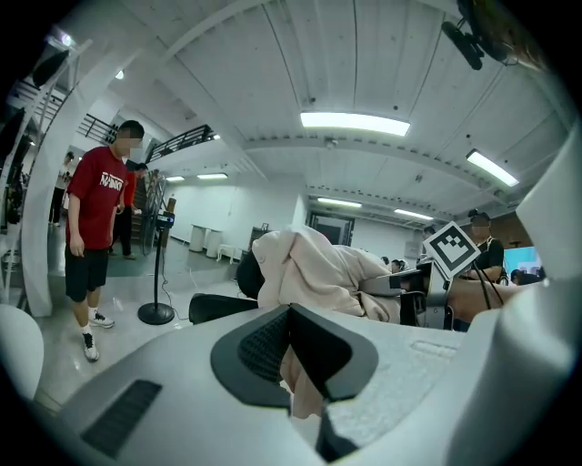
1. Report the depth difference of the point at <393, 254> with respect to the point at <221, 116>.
2.67 m
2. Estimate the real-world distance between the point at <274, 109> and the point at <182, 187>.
4.54 m
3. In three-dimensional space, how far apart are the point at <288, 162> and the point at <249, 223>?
1.82 m
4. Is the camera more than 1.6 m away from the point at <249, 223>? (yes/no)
yes
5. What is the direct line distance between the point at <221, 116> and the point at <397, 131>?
2.52 m
